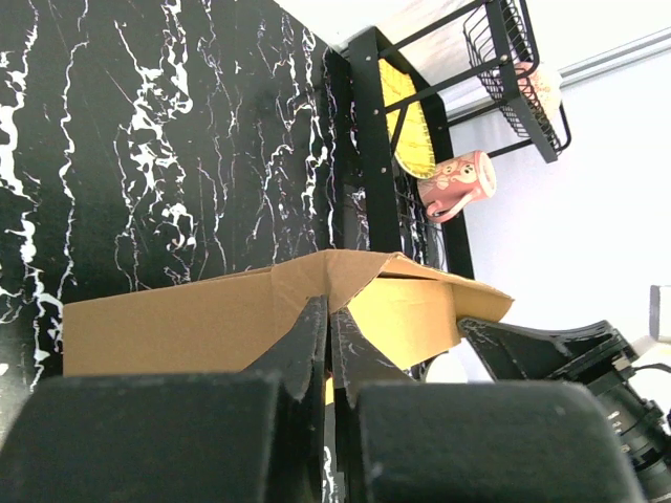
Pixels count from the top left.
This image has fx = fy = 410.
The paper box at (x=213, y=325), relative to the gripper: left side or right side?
Left
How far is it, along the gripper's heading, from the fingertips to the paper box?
About 1.4 cm
